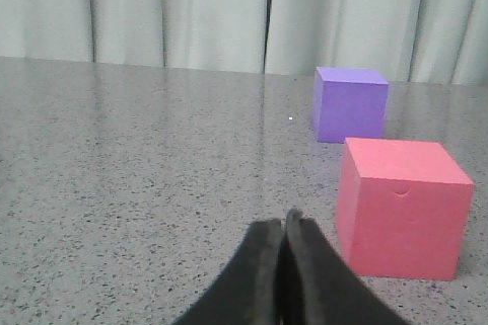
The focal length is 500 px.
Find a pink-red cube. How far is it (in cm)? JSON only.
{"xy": [406, 192], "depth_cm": 26.3}
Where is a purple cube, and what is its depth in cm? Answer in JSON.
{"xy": [349, 96], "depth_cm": 45.9}
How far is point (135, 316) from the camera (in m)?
0.237
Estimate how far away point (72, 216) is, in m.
0.316
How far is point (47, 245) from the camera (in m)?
0.285
